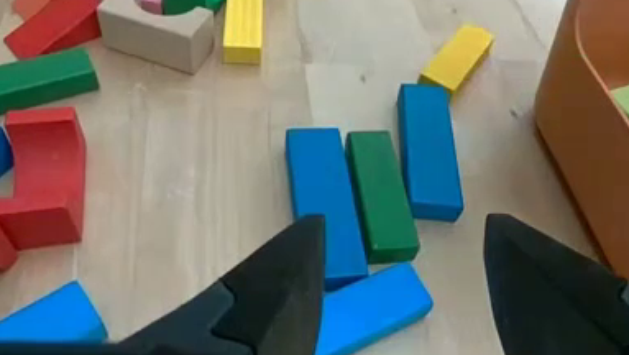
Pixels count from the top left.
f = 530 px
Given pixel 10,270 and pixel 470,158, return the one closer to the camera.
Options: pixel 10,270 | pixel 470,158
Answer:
pixel 10,270
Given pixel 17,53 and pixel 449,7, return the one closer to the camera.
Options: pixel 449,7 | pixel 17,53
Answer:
pixel 17,53
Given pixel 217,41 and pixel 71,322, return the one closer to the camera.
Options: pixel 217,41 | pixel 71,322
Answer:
pixel 71,322
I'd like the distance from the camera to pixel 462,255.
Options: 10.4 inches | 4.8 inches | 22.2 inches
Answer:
10.4 inches
